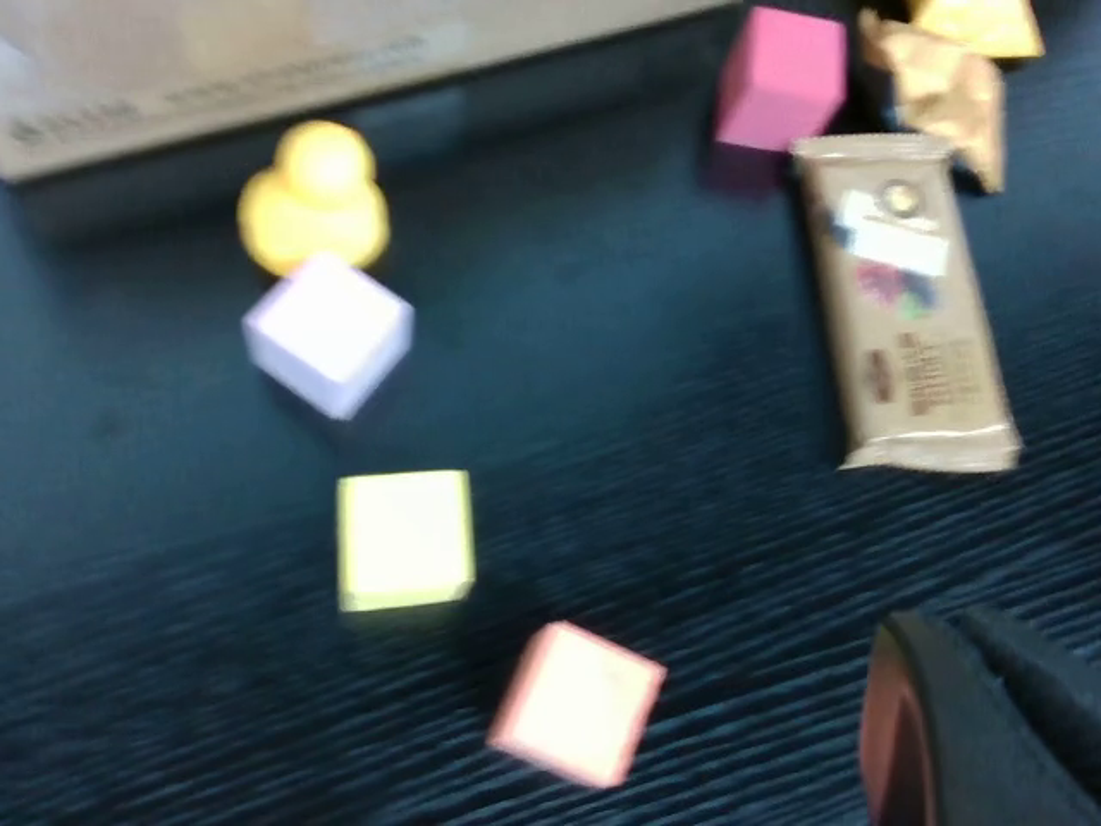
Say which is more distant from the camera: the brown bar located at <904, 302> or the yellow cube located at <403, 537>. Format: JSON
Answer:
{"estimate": "brown bar"}
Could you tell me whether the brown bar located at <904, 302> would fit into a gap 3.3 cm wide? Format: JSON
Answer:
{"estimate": false}
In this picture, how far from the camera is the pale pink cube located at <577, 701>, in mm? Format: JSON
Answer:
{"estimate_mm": 306}
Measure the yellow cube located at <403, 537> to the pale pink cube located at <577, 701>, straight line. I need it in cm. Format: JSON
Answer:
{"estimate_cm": 7.2}
